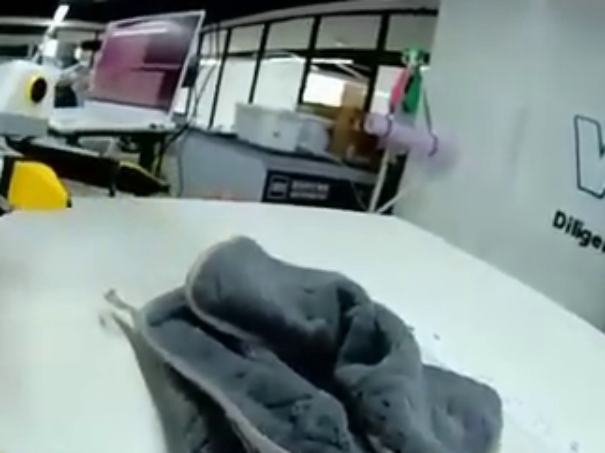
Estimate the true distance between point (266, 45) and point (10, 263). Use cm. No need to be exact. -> 550 cm
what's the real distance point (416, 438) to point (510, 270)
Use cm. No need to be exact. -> 258 cm
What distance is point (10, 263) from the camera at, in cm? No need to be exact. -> 32 cm
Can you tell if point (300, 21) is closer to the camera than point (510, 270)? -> nope
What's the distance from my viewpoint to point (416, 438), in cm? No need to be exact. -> 16 cm
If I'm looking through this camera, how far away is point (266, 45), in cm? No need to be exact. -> 517 cm
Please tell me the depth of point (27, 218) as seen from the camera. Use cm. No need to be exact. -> 45 cm
